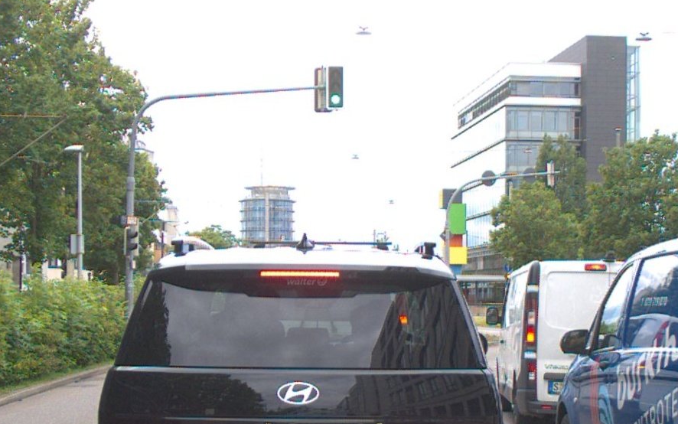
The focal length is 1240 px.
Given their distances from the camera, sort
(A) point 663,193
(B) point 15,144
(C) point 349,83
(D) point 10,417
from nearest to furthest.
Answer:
(D) point 10,417, (C) point 349,83, (B) point 15,144, (A) point 663,193

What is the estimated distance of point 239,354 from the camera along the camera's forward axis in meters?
4.91

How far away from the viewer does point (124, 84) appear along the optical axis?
57.4 m

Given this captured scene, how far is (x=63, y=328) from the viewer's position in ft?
71.4

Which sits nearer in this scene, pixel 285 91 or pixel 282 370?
pixel 282 370

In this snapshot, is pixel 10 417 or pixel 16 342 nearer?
pixel 10 417

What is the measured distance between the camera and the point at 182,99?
2892 cm

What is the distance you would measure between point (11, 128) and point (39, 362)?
2629 centimetres

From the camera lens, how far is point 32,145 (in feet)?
140

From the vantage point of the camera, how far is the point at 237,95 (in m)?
28.7

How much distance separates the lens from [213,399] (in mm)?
4807

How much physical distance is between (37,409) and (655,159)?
2076 inches

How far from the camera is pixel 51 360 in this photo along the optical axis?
21.4 m

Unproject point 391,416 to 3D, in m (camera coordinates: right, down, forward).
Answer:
(0.21, 0.77, 4.84)

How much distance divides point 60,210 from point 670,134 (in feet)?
106

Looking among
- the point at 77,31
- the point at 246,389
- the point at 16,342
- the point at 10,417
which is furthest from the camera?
the point at 77,31

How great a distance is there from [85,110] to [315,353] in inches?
1692

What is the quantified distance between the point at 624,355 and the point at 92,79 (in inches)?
1689

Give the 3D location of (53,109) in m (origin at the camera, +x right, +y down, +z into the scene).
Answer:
(-10.10, -3.46, 44.01)

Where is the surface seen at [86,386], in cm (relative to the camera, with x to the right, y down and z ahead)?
(-442, 290, 2143)

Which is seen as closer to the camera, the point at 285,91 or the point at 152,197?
the point at 285,91

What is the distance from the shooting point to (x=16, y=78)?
4279cm

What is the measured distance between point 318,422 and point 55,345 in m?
17.7
